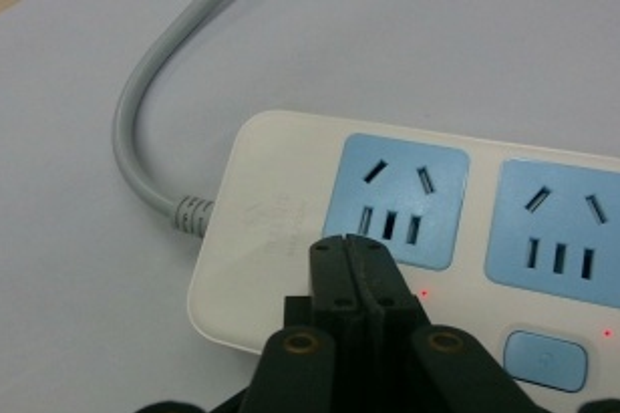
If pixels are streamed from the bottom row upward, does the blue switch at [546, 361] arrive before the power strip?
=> yes
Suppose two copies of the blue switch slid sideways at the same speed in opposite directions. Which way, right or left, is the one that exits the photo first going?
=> right
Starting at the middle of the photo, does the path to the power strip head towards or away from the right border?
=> towards
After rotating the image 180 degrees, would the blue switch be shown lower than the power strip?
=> no
